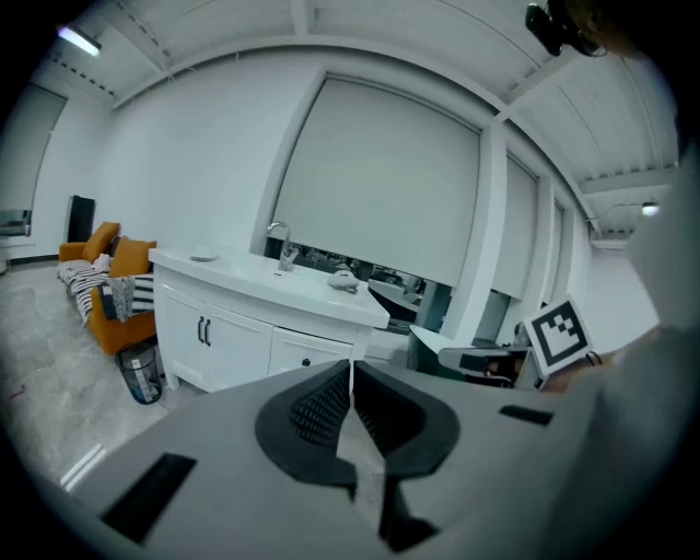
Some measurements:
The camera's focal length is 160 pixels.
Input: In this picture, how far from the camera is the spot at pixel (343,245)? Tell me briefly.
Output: The depth is 118.0 centimeters.
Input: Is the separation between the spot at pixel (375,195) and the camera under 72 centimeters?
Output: nope
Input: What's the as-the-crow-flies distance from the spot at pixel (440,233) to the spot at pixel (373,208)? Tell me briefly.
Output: That's roughly 57.9 centimeters.
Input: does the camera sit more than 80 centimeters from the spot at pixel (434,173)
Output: yep
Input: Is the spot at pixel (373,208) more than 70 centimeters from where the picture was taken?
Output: yep
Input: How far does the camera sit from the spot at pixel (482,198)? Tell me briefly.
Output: Close to 111.8 centimeters.
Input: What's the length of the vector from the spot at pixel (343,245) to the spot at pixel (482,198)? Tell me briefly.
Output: My estimate is 128.6 centimeters.
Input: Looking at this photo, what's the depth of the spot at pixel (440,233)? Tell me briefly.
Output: Somewhere near 120.9 centimeters.
